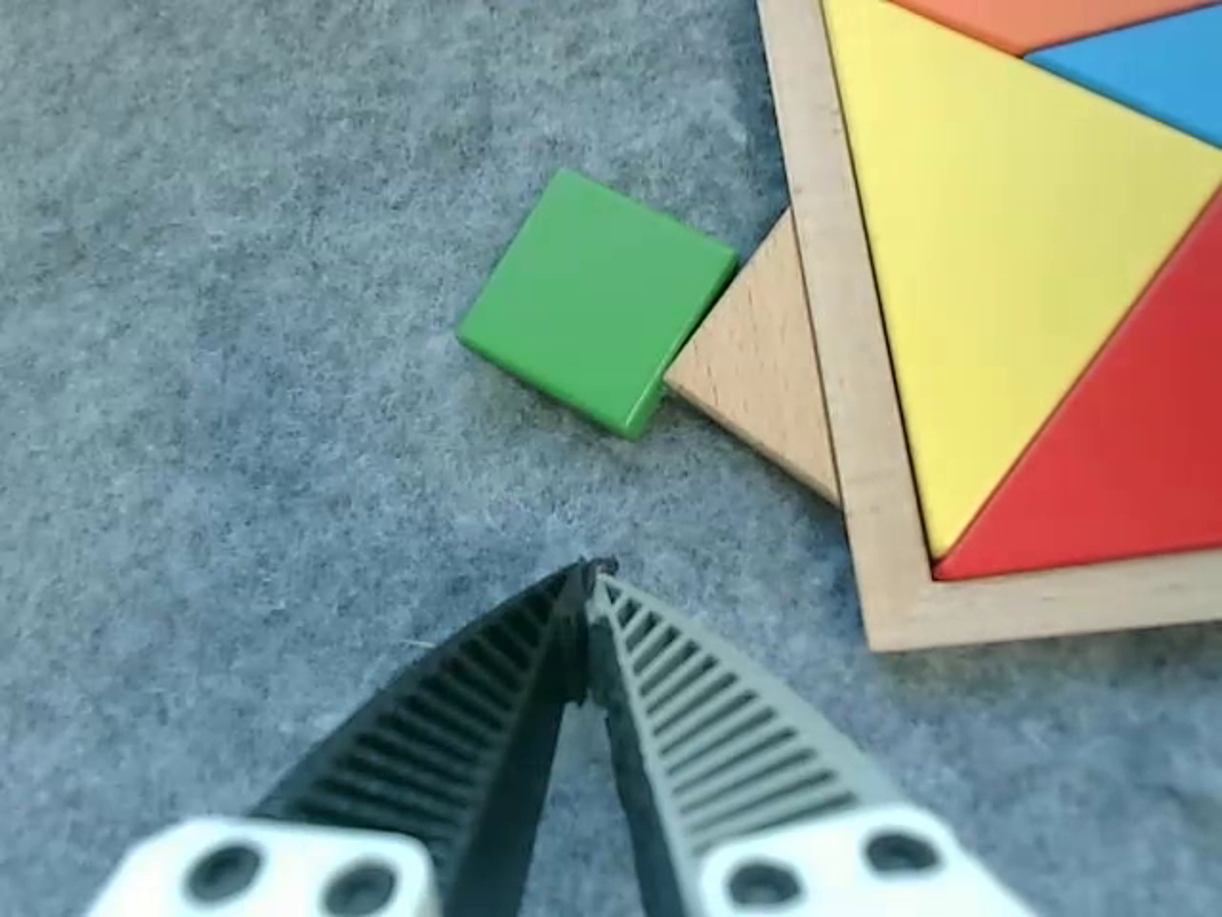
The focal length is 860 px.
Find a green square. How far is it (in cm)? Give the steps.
Position in the image: (600, 287)
Edges: (544, 391), (647, 208)
Apparent span = sqrt((647 - 544)^2 + (391 - 208)^2) = 210 px
Real span ≈ 3.5 cm
Distance = focal length * real span / apparent span = 860 * 3.5 / 210 = 14.3 cm
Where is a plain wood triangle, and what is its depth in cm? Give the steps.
Position in the image: (749, 363)
Edges: (666, 380), (815, 355)
Apparent span = sqrt((815 - 666)^2 + (380 - 355)^2) = 151 px
Real span ≈ 2.4 cm
Distance = focal length * real span / apparent span = 860 * 2.4 / 151 = 13.7 cm
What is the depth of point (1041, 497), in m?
0.121
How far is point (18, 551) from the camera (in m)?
0.182
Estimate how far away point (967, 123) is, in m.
0.133
